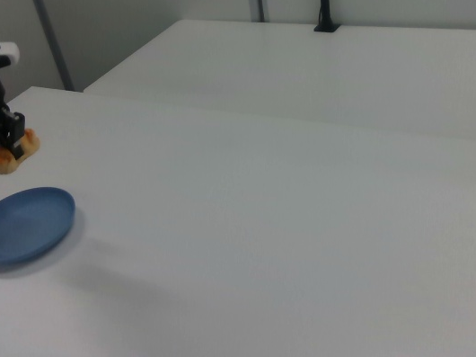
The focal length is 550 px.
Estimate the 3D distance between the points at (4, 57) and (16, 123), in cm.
12.2
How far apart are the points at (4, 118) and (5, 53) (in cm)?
12.3
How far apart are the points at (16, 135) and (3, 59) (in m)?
0.145
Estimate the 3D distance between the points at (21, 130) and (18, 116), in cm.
4.0
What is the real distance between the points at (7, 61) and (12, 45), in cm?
4.1
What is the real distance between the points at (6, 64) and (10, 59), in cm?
1.0
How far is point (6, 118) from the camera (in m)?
1.004
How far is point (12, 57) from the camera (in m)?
0.945
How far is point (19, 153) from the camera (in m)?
1.046
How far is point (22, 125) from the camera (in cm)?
100.5
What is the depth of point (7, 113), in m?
0.987
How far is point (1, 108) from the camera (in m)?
0.984
